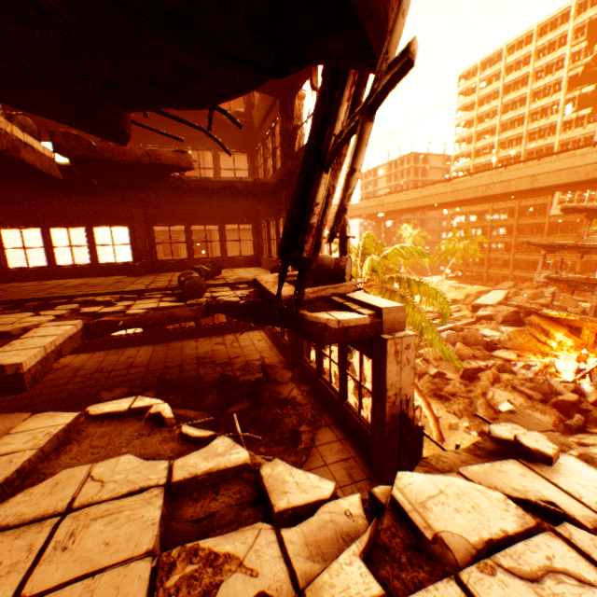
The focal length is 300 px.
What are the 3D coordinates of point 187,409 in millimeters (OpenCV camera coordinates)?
(-2236, 2236, 5988)

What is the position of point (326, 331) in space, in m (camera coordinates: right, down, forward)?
(0.42, 0.51, 4.59)

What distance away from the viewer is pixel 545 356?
24.2 m

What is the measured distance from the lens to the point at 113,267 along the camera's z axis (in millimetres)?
11969

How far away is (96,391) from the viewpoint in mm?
8820

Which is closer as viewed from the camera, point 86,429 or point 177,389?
point 86,429

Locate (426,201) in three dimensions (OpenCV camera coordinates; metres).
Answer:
(22.38, -17.01, 52.09)

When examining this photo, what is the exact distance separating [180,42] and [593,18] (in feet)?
221

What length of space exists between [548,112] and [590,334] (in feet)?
136

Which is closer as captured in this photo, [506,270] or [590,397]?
[590,397]

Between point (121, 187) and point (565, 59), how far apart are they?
2559 inches

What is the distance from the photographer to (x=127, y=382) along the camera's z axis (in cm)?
928

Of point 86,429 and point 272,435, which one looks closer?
point 86,429

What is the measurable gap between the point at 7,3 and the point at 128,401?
140 inches

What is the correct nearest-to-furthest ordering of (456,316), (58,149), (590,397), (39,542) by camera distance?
(39,542)
(58,149)
(590,397)
(456,316)

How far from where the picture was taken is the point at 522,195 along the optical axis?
141ft

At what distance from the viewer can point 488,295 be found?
124 ft

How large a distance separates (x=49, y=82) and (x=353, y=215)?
74423 mm

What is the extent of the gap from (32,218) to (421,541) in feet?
47.7

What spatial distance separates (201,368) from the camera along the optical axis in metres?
10.1

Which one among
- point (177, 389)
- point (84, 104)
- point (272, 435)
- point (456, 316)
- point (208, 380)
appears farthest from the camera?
point (456, 316)

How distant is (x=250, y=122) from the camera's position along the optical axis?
1190 centimetres

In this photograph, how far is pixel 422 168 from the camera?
75.1m
